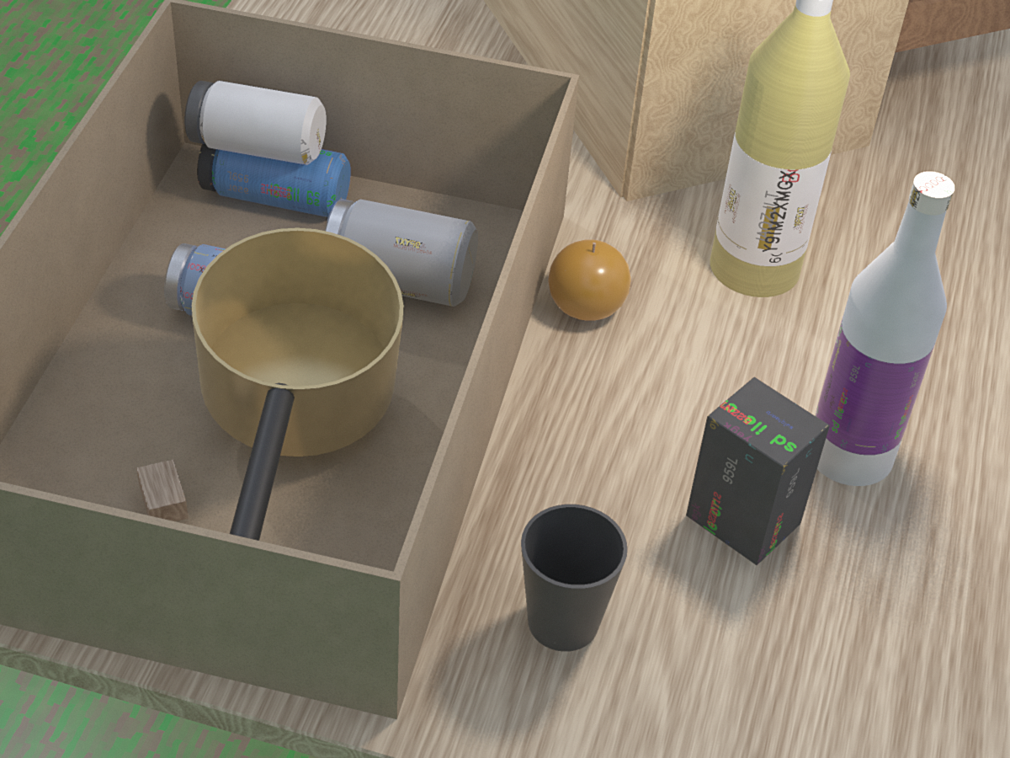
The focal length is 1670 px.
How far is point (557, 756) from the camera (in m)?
1.23
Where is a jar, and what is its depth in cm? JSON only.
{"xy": [255, 121], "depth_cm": 153.7}
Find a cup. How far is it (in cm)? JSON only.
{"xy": [573, 560], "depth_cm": 130.2}
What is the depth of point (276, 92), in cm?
155.3
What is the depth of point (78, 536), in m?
1.17
